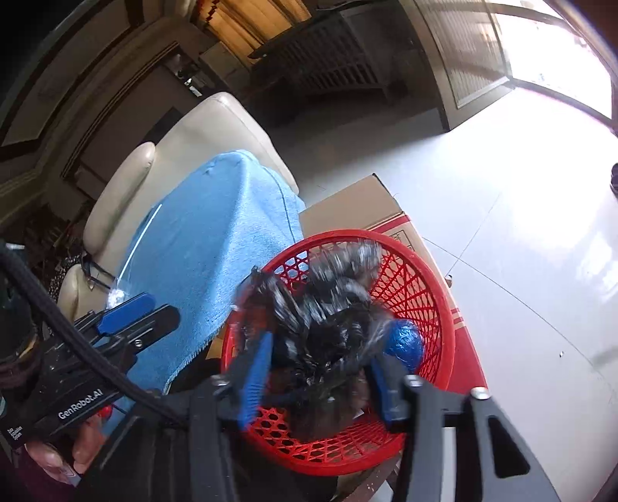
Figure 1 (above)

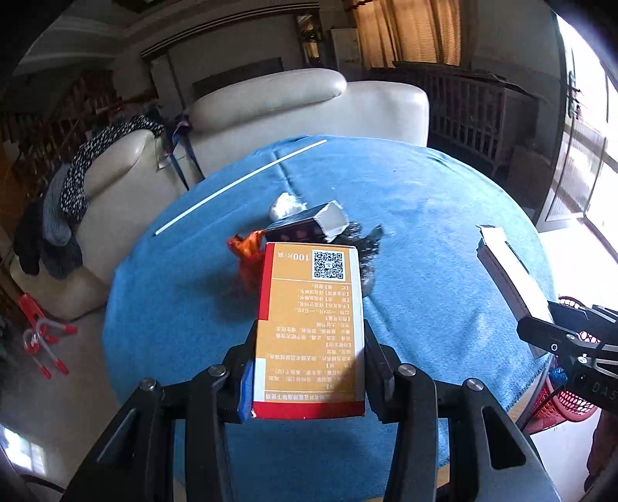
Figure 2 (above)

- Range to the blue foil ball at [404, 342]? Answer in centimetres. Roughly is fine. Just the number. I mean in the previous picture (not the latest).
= 23
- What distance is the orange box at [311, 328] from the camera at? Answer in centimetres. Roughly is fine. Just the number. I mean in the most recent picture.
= 10
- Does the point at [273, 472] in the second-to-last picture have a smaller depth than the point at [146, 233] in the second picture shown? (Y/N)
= Y
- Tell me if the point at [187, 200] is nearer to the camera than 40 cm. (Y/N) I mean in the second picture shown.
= N
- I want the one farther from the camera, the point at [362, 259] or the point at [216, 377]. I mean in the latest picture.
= point at [362, 259]
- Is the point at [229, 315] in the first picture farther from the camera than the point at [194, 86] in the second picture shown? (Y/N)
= N
